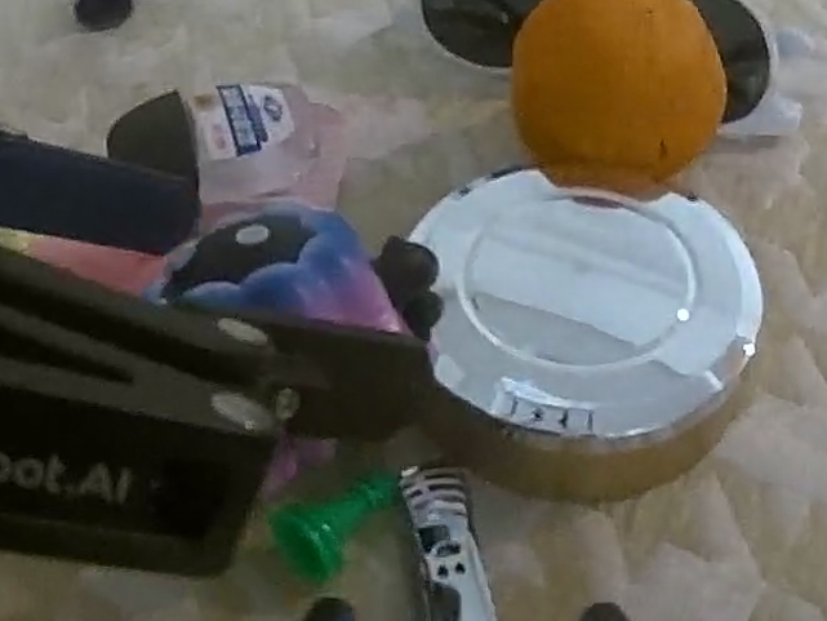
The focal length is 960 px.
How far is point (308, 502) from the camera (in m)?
0.187
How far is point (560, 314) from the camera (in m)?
0.185
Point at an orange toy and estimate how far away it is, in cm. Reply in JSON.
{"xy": [617, 66], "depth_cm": 20.4}
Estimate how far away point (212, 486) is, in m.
0.100
